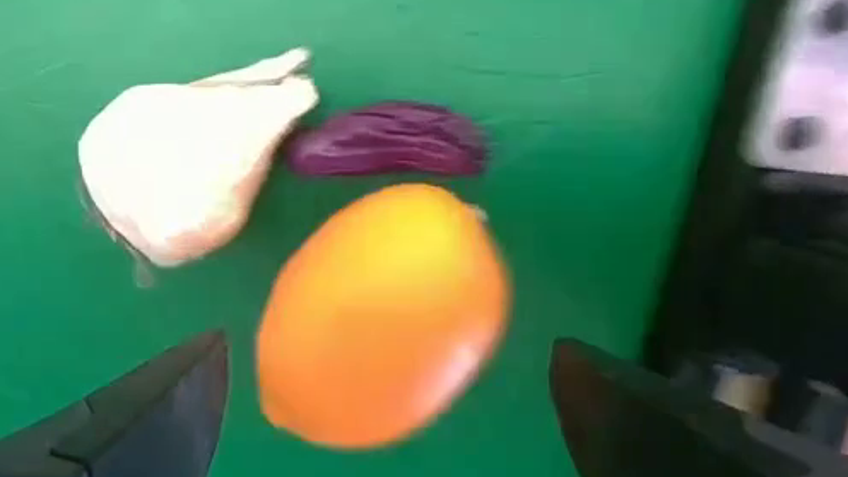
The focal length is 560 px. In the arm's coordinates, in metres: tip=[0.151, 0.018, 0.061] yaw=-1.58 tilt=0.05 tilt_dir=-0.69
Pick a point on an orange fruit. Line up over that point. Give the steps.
Orange fruit: pixel (385, 315)
Where the gripper would land: (390, 321)
Error right in the image ≈ -0.001 m
Error up in the image ≈ 0.001 m
Image right, in the arm's axes = (cos(yaw), sin(yaw)) = (cos(-1.58), sin(-1.58)) = (-0.009, -1.000)
Image up, in the arm's axes = (-sin(yaw), cos(yaw)) = (1.000, -0.009)
Move = error right × image right + error up × image up = -0.001 × (-0.009, -1.000) + 0.001 × (1.000, -0.009) = (0.001, 0.001) m
New position = tip + move = (0.151, 0.018) + (0.001, 0.001) = (0.152, 0.019) m
Distance to move = √(0.001² + 0.001²) = 0.001 m
Already lined up (within 0.02 m)? 0.001 < 0.02, so yes
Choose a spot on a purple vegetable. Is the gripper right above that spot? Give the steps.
Purple vegetable: pixel (400, 135)
Where the gripper would land: (390, 321)
Error right in the image ≈ 0.007 m
Error up in the image ≈ 0.036 m
Image right, in the arm's axes = (cos(yaw), sin(yaw)) = (cos(-1.58), sin(-1.58)) = (-0.009, -1.000)
Image up, in the arm's axes = (-sin(yaw), cos(yaw)) = (1.000, -0.009)
Move = error right × image right + error up × image up = 0.007 × (-0.009, -1.000) + 0.036 × (1.000, -0.009) = (0.036, -0.007) m
New position = tip + move = (0.151, 0.018) + (0.036, -0.007) = (0.187, 0.011) m
Distance to move = √(0.036² + (-0.007)²) = 0.037 m
Lined up (within 0.02 m)? 0.037 ≥ 0.02, so no
